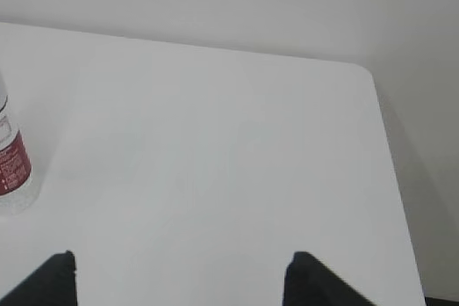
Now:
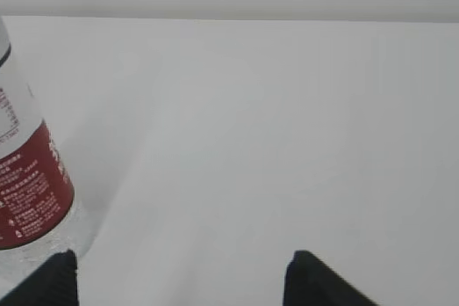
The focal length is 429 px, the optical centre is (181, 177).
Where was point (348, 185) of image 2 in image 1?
[182, 158]
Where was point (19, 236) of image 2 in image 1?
[6, 188]
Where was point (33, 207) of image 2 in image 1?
[14, 173]
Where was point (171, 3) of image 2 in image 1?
[73, 19]
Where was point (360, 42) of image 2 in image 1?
[199, 65]
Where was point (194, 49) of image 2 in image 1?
[92, 60]
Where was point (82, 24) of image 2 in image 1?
[0, 28]
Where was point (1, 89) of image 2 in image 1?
[6, 115]
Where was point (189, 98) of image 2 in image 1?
[91, 99]
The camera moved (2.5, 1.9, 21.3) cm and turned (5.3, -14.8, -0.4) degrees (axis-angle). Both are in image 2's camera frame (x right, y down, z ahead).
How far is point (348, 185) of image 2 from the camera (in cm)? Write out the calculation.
In image 1: (182, 158)
Lens distortion: small
Corrected for the turn = (182, 158) rotated by (-5.3, 14.8, 0.4) degrees = (296, 198)
Parallax in x = 296 − 348 = -52 px
Pixels from centre = 296 − 181 = 115 px
Depth = (focal length × move right − pixels from centre × move ahead) ÷ parallax = (429 × 2.5 − 115 × 21.3) ÷ (-52) = (1072.5 − 2449.5) ÷ (-52) = -1377 ÷ (-52) = 26.5 cm
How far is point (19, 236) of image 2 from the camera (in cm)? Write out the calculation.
In image 1: (6, 188)
Lens distortion: small
Corrected for the turn = (6, 188) rotated by (-5.3, 14.8, 0.4) degrees = (125, 225)
Parallax in x = 125 − 19 = 106 px
Pixels from centre = 125 − 181 = -56 px
Depth = (focal length × move right − pixels from centre × move ahead) ÷ parallax = (429 × 2.5 − (-56) × 21.3) ÷ 106 = (1072.5 − (-1192.8)) ÷ 106 = 2265.3 ÷ 106 = 21.4 cm
